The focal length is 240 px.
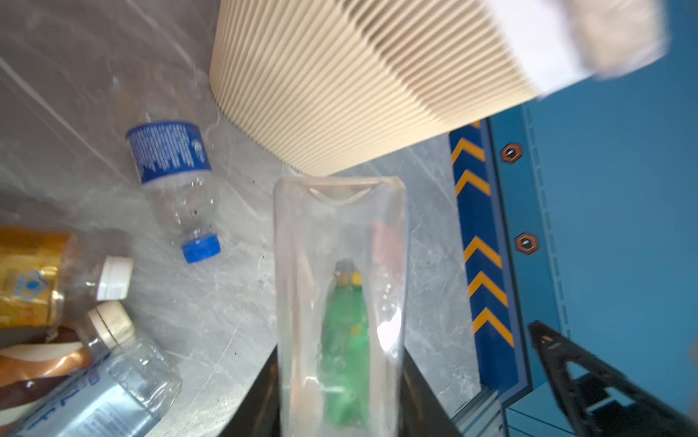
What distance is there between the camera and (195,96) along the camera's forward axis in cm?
27.2

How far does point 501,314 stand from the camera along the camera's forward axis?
0.576 metres

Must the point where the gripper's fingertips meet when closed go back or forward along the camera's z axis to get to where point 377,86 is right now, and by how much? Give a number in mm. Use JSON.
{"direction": "forward", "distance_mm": 75}

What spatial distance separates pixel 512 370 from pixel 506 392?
0.181 ft

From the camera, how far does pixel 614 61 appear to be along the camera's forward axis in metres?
0.116

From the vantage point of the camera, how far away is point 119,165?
225mm

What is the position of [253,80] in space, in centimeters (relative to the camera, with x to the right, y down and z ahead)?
(-7.7, -11.1, 21.8)

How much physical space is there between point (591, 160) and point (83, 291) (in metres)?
0.736

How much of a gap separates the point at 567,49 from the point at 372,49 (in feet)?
0.320

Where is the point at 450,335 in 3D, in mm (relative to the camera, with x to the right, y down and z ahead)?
(226, 232, 501)

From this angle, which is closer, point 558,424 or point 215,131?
point 215,131

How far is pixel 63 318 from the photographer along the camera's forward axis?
6.48 inches

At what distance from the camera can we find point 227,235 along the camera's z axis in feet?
0.891

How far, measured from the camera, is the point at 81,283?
167mm

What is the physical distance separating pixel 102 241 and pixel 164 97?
0.474ft

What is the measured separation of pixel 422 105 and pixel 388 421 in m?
0.171

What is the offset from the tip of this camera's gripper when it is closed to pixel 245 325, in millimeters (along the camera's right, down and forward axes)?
(-104, 63, 176)

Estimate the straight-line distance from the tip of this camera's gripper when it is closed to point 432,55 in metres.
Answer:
0.152

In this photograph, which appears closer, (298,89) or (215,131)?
(298,89)

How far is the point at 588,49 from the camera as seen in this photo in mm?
113

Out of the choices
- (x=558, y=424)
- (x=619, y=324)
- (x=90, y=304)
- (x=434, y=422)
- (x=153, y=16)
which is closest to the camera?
(x=434, y=422)

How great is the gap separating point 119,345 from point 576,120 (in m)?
0.752

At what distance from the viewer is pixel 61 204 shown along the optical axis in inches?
7.86

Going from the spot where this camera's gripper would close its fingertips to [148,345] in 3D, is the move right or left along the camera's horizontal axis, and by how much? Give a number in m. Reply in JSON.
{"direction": "left", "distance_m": 0.146}

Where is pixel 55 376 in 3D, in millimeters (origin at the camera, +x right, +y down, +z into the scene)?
(-188, 100, 161)

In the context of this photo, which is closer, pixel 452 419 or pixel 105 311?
pixel 105 311

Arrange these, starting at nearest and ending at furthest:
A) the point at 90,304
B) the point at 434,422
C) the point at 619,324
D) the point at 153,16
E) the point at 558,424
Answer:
the point at 434,422 < the point at 90,304 < the point at 153,16 < the point at 619,324 < the point at 558,424
